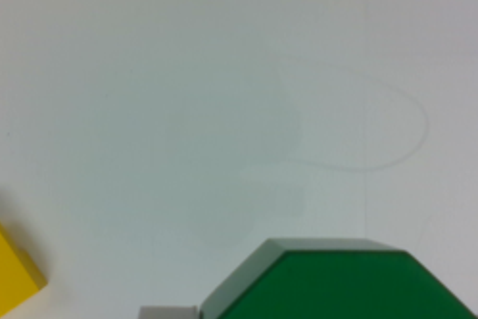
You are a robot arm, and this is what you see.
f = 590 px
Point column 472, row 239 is 0.0 centimeters above the work surface.
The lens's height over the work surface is 34.0 centimeters.
